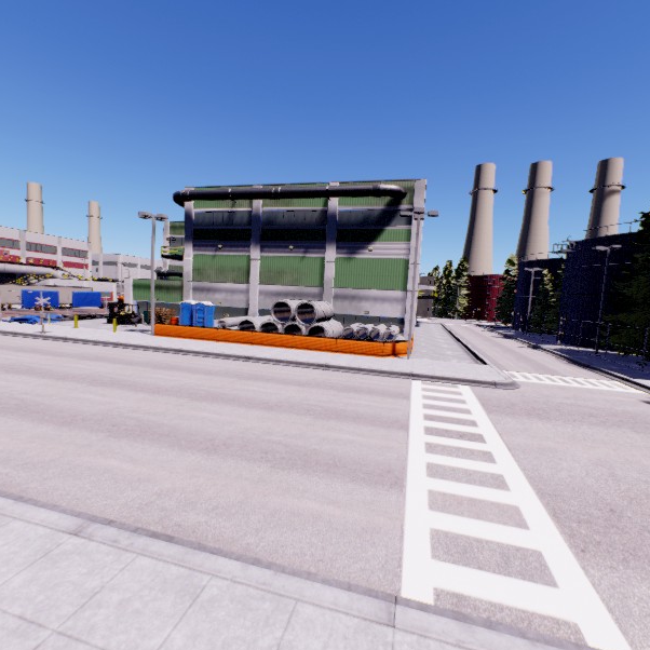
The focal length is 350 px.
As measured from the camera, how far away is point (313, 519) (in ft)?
21.5

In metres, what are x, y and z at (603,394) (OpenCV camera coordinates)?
(14.29, 3.58, 17.85)

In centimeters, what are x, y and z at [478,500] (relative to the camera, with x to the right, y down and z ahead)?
(336, 383, 754)

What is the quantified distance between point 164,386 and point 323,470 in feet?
31.7

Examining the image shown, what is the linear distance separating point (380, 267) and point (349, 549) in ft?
94.8

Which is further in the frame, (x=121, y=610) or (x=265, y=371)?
(x=265, y=371)

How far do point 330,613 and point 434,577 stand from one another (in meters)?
1.94

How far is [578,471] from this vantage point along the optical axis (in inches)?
361

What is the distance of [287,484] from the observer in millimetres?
7758

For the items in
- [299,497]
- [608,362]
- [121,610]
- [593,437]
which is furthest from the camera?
[608,362]

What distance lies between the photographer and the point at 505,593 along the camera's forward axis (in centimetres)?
512

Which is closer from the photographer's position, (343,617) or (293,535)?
(343,617)

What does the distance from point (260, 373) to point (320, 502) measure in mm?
11938

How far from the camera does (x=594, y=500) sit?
25.6ft

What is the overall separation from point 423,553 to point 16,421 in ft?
39.2

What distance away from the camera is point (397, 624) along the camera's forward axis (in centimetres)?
421

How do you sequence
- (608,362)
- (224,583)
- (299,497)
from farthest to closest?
1. (608,362)
2. (299,497)
3. (224,583)

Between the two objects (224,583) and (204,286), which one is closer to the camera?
(224,583)

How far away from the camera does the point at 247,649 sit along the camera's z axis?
3837 mm

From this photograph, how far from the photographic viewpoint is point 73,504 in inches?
260

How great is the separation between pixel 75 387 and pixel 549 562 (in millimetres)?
16490

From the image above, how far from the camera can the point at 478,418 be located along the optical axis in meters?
13.0

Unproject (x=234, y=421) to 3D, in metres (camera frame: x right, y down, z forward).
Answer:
(-2.99, 3.19, 11.36)
